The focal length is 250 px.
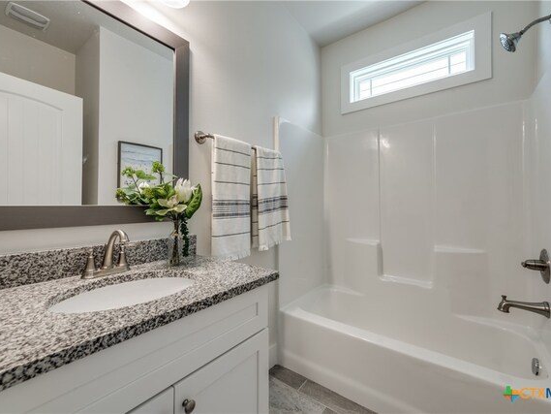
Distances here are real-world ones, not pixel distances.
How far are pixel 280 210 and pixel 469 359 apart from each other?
151 centimetres

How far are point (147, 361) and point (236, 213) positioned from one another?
835 millimetres

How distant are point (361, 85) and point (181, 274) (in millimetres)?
2168

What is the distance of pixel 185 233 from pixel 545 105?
1862 mm

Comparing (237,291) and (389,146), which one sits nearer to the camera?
(237,291)

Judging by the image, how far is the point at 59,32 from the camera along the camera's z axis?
2.86 feet

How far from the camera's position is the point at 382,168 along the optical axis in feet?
6.65

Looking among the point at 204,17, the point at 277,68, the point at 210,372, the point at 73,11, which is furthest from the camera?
the point at 277,68

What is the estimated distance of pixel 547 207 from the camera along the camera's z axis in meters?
1.26

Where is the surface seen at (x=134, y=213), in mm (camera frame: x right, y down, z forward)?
(-578, 28, 1034)

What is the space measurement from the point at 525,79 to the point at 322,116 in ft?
4.52

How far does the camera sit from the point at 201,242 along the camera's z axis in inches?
51.9

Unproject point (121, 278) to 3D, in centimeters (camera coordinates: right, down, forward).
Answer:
(-53, 25, 87)

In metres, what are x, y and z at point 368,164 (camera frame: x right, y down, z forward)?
(0.77, -0.35, 2.10)

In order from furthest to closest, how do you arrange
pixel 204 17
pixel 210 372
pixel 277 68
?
pixel 277 68 → pixel 204 17 → pixel 210 372

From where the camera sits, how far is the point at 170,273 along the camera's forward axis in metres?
0.95

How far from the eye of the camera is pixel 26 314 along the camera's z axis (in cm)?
57

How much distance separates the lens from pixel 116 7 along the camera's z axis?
0.99 meters

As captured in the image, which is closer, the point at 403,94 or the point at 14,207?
the point at 14,207

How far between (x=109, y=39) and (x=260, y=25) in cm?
104

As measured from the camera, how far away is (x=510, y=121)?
1.59 metres

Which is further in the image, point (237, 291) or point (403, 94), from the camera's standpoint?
point (403, 94)

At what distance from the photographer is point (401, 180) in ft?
6.39
